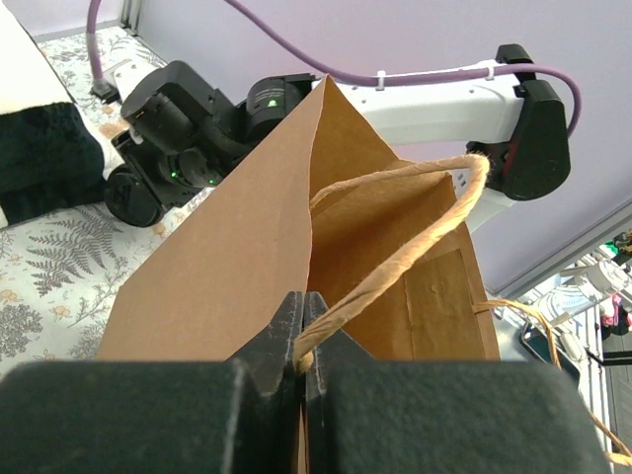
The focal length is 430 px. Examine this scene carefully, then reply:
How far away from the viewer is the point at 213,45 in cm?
91.0

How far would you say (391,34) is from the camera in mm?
747

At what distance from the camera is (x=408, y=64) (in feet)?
2.500

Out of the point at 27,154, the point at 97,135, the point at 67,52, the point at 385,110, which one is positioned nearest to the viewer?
the point at 385,110

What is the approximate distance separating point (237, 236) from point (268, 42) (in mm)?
762

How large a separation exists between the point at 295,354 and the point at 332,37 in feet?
2.658

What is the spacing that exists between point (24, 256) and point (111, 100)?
0.814ft

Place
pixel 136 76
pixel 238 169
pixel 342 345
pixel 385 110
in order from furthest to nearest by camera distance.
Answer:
pixel 136 76
pixel 385 110
pixel 238 169
pixel 342 345

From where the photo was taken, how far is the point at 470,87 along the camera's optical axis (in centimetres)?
36.7

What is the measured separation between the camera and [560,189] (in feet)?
2.480

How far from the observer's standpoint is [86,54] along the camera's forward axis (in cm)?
80.0

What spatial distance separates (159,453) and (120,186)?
593 millimetres

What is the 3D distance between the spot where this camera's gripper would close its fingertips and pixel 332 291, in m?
0.151

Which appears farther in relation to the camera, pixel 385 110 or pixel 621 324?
pixel 621 324

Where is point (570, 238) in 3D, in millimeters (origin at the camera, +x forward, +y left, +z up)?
(793, -476, -3)

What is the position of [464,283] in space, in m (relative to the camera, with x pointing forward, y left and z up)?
(0.250, -0.087, -0.028)

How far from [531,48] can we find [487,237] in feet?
1.172

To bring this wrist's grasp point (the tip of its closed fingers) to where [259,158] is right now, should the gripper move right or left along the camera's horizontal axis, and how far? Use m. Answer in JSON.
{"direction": "left", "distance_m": 0.027}

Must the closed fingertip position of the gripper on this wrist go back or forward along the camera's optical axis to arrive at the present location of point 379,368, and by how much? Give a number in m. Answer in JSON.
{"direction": "back", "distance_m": 0.116}

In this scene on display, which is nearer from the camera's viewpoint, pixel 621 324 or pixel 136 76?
pixel 136 76

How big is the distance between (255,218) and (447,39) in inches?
25.88

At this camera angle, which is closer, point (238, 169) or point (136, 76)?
point (238, 169)

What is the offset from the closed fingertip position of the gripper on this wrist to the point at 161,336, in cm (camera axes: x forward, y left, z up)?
(5.8, 7.3, -2.9)

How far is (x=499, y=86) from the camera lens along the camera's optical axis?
0.365 m

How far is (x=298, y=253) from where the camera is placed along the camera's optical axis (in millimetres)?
158

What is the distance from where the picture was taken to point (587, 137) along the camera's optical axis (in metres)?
0.698

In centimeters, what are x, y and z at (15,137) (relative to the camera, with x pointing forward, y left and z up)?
(48.5, 34.9, 11.5)
